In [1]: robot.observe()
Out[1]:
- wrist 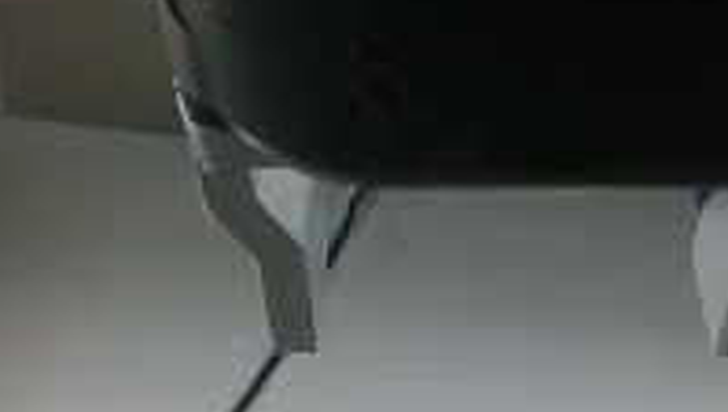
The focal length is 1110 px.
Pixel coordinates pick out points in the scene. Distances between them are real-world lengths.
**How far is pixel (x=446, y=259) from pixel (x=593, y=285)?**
It's about 0.9 ft.

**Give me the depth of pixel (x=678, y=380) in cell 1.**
Around 5.5 ft.

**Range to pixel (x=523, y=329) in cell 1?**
Roughly 5.8 ft from the viewpoint.

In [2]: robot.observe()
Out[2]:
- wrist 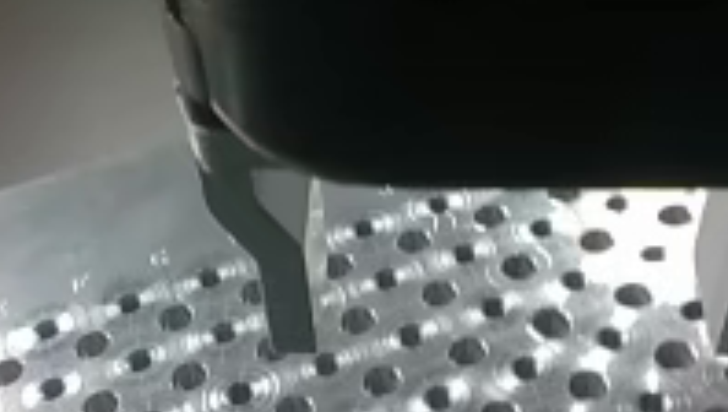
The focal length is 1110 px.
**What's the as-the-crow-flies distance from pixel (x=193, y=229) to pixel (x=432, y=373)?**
About 0.3 ft apart.

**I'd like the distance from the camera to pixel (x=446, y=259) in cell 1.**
It's 6.4 ft away.

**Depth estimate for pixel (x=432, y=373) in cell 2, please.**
Roughly 0.8 ft from the viewpoint.

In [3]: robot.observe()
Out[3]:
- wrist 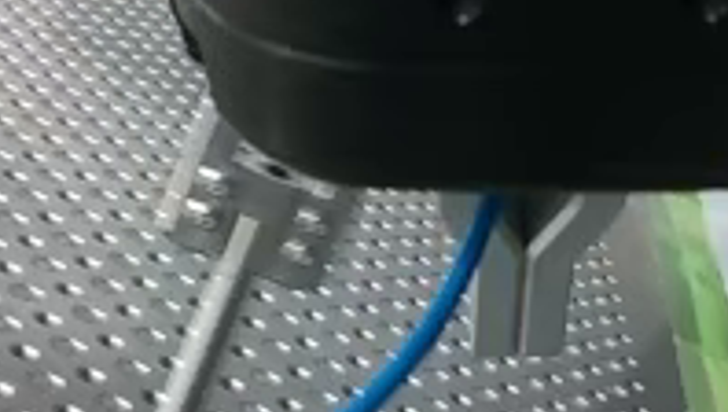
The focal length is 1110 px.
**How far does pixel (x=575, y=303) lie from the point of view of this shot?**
Depth: 1.7 ft.

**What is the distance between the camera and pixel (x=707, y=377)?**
The depth is 1.6 ft.

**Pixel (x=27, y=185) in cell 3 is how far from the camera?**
1.4 ft.

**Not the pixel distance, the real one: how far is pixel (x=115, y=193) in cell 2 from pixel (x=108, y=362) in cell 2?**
0.2 ft or so.

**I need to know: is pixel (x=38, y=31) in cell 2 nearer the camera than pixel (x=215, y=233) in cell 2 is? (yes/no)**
No

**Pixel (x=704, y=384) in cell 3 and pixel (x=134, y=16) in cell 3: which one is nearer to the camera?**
Closer: pixel (x=704, y=384) in cell 3

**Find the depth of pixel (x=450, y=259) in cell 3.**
About 1.7 ft from the camera.

